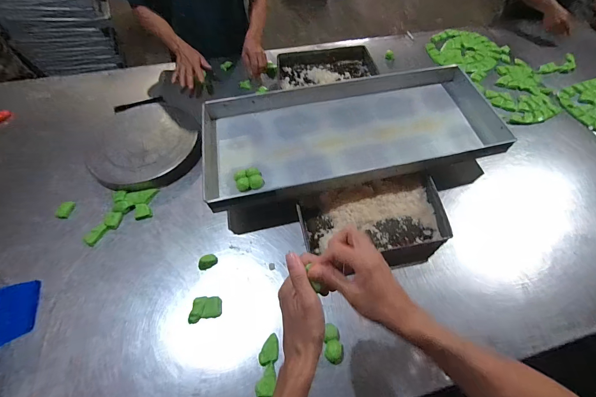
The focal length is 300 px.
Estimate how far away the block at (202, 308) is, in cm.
66.6
